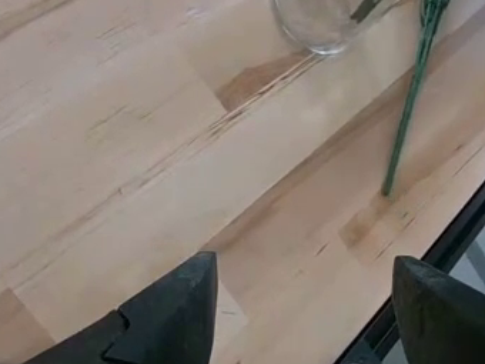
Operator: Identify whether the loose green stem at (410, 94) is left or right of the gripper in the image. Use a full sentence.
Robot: From the hand's current position, the loose green stem at (410, 94) is to the right.
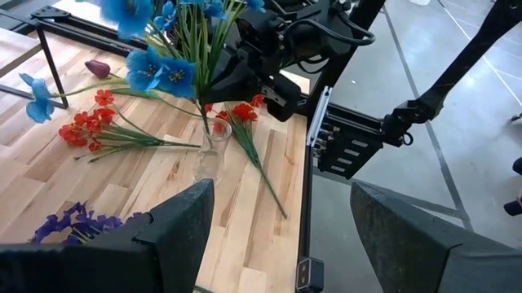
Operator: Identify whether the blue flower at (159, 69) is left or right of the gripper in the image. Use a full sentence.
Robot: From the hand's current position, the blue flower at (159, 69) is to the left.
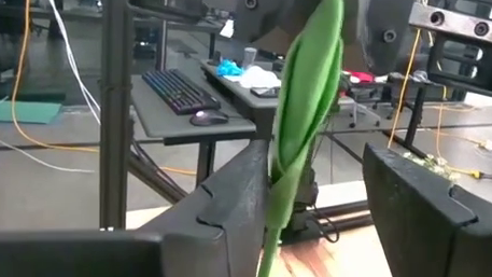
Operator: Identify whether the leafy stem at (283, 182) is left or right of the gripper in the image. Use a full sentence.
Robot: From the hand's current position, the leafy stem at (283, 182) is to the left.
